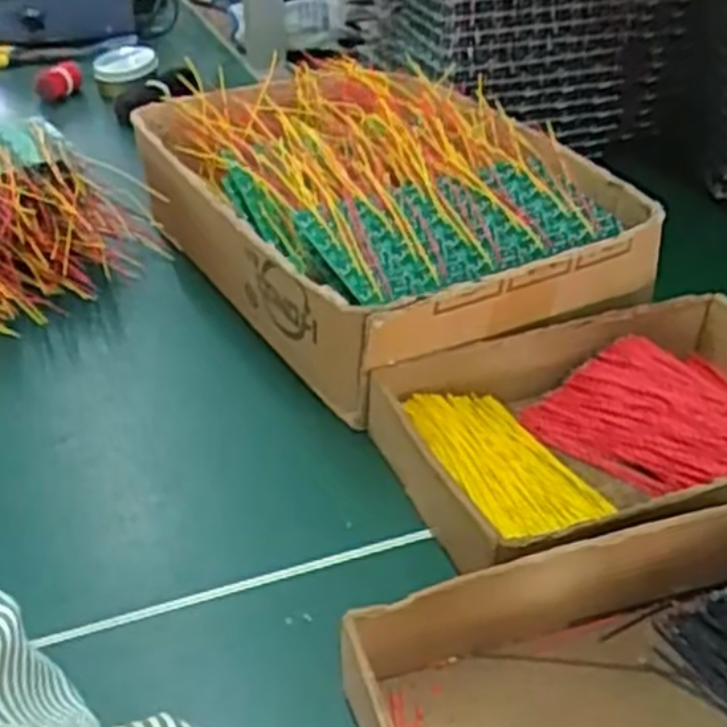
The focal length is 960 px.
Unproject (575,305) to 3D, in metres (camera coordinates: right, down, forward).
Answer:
(0.123, -0.034, 0.560)

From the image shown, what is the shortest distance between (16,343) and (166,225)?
147 millimetres

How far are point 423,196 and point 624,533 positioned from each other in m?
0.26

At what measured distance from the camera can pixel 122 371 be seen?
2.034 ft

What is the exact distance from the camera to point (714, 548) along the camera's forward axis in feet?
1.38

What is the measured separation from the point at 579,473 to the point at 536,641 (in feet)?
0.38

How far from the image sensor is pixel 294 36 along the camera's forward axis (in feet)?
3.85

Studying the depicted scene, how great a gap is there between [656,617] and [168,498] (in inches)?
9.86

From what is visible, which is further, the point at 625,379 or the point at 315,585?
the point at 625,379

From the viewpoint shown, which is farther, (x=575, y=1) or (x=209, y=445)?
(x=575, y=1)

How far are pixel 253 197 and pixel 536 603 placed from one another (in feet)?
1.17

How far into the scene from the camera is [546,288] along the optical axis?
0.54m

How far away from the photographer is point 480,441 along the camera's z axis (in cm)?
50.0

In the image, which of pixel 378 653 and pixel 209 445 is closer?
pixel 378 653

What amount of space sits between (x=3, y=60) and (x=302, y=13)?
0.37m

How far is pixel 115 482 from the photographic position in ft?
1.70

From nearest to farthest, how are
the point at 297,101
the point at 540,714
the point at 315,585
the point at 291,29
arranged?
the point at 540,714, the point at 315,585, the point at 297,101, the point at 291,29

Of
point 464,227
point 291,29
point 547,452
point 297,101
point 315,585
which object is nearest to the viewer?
point 315,585

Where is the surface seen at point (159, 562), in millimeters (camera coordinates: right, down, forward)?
(-100, 97, 472)

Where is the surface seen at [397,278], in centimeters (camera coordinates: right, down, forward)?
(1.9, -4.7, 53.2)

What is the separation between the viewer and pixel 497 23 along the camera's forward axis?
78.4cm

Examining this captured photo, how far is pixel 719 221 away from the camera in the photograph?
802 millimetres

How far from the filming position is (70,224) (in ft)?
2.20
